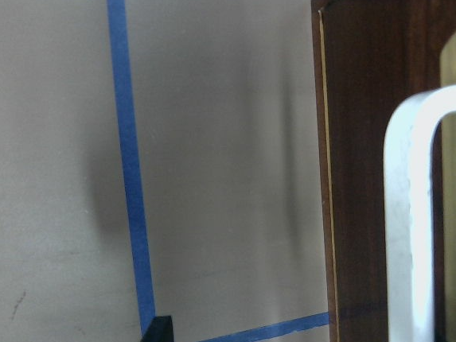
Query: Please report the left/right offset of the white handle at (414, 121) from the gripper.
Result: Right by 4.0 centimeters
